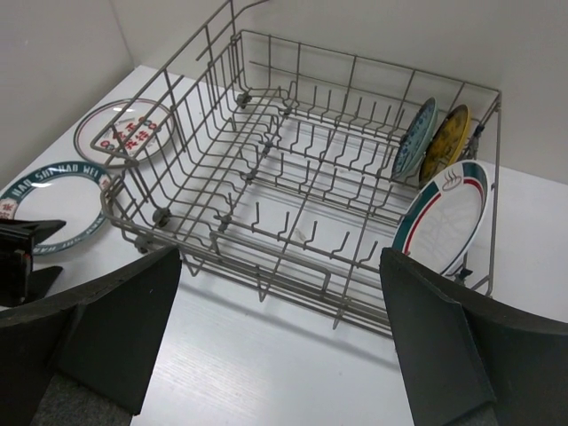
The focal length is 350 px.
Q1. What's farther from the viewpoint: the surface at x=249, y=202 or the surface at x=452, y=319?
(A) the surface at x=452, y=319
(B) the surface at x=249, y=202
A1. B

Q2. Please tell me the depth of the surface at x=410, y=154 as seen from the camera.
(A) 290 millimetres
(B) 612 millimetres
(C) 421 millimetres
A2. B

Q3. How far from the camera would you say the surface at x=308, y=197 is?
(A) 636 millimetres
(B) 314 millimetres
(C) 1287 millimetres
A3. A

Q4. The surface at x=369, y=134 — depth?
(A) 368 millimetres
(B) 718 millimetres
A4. B

